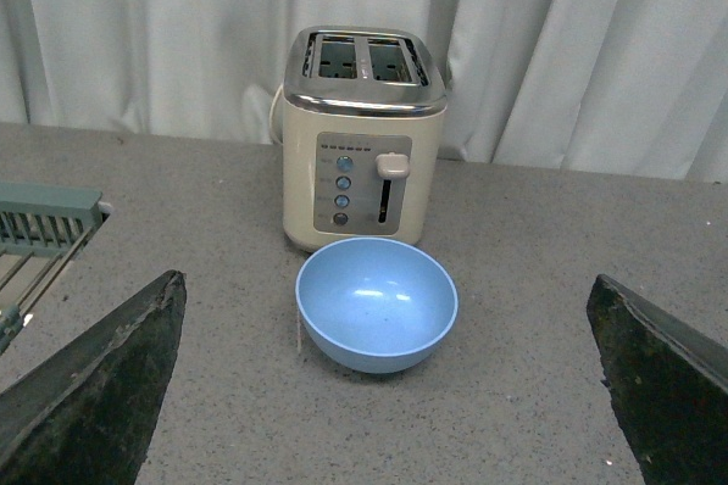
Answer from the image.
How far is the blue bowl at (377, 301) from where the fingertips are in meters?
0.369
